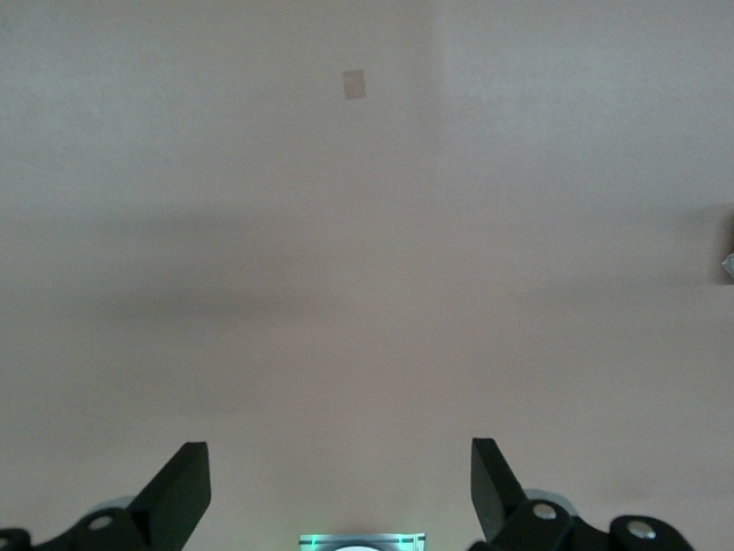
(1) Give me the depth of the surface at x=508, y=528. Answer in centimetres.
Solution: 10.1 centimetres
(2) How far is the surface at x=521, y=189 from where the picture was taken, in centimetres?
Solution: 53.2 centimetres
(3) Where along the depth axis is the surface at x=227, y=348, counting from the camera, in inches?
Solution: 22.9 inches
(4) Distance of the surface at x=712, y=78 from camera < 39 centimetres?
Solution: no
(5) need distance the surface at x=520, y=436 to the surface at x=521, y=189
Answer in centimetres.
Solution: 34.6 centimetres
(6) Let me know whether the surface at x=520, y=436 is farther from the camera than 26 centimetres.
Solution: yes
